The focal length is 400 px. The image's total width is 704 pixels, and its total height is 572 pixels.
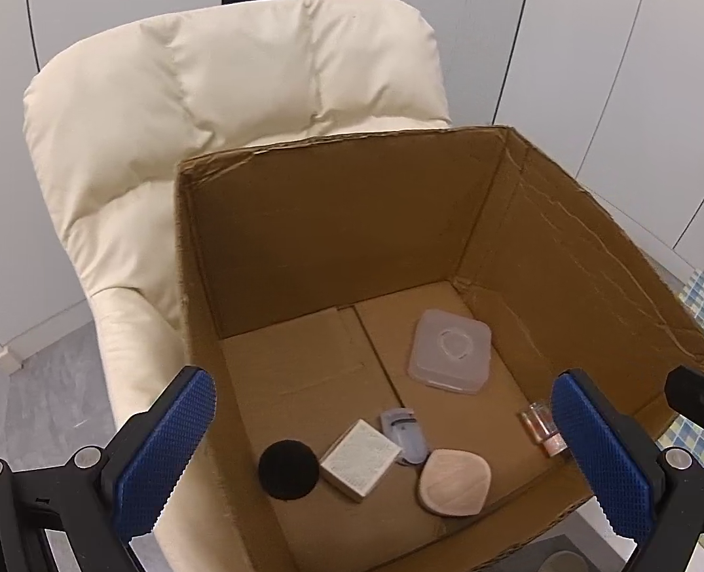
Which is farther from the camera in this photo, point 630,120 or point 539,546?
point 630,120

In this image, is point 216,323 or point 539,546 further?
point 539,546

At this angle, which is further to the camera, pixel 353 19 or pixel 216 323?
pixel 353 19

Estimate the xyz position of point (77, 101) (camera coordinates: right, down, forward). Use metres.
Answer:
(-0.262, -0.164, 0.283)

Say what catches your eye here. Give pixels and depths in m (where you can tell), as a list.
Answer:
- small glass bottle [542,424]
- white square box [360,460]: 0.294 m
- black round puff [288,470]: 0.324 m
- armchair [228,90]: 0.387 m
- open cardboard box [319,234]: 0.350 m
- clear square case [450,352]

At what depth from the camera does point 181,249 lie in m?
0.20

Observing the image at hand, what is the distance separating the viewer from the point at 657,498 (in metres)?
0.06

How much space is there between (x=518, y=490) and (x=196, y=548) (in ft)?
0.94

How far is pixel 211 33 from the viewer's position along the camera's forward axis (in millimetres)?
354

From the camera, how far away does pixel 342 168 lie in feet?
1.01

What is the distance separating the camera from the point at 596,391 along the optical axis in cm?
9.0

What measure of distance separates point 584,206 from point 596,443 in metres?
0.26

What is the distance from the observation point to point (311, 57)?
428 millimetres

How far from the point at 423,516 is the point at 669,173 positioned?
135.3 centimetres

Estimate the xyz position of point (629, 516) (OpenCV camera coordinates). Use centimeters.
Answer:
(5.8, 5.2, 6.1)

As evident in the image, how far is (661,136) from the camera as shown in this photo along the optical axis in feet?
3.18

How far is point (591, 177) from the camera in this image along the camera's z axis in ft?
4.19

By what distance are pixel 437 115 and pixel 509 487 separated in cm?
44.9
